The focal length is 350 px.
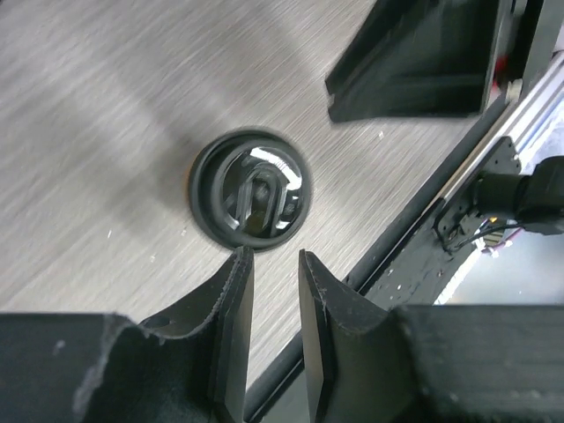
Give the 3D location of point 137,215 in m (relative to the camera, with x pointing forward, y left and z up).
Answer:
(0.290, 0.123, -0.002)

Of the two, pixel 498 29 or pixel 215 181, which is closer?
pixel 498 29

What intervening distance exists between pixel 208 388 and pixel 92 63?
0.281 m

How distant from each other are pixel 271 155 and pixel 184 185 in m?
0.113

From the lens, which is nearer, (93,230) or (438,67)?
(438,67)

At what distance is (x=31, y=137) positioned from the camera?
249mm

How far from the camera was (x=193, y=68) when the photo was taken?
0.297 m

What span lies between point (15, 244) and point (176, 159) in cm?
13.5

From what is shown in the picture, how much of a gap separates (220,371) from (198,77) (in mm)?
283

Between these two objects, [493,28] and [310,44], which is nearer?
[493,28]

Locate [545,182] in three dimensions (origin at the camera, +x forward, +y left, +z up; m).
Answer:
(0.398, -0.305, 0.035)

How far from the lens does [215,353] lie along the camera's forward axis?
6.3 centimetres

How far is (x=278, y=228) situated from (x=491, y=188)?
367 mm

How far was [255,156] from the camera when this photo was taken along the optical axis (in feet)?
0.727

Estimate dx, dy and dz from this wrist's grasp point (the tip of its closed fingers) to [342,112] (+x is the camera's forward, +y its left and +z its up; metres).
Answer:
(0.051, -0.038, 0.077)

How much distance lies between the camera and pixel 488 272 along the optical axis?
0.545 meters

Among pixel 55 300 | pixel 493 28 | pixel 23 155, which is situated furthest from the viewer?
pixel 55 300

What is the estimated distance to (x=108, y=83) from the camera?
0.880ft

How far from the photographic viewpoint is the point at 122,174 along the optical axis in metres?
0.281

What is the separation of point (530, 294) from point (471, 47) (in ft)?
2.034

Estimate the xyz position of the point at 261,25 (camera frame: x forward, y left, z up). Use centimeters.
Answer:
(32.1, 2.0, 17.6)

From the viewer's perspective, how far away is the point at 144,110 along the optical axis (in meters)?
0.283

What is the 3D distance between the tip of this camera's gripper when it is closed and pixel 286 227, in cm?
9.1

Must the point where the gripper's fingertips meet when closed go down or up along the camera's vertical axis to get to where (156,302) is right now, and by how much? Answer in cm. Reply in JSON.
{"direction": "down", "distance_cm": 6.1}

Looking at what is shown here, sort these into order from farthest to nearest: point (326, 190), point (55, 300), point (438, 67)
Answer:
point (326, 190) → point (55, 300) → point (438, 67)

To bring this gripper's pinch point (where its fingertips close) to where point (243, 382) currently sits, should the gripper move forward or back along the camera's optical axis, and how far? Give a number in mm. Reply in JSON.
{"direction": "back", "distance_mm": 35}

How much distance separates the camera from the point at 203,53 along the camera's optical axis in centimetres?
30.0
